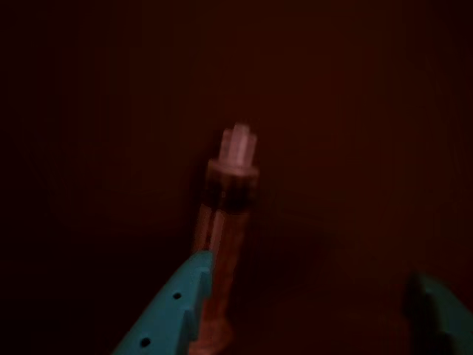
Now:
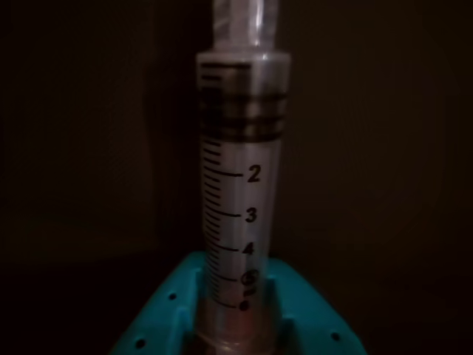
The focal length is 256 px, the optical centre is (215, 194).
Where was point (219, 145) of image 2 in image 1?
moved
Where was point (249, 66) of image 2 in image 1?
moved
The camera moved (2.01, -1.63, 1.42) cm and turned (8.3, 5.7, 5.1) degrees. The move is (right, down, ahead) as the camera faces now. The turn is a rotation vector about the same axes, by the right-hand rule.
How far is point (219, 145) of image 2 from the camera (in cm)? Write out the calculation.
In image 1: it moved, so can't triangulate
Depth by eye ≈ 8.0 cm
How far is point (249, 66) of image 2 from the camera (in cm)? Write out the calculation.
In image 1: it moved, so can't triangulate
Depth by eye ≈ 6.9 cm
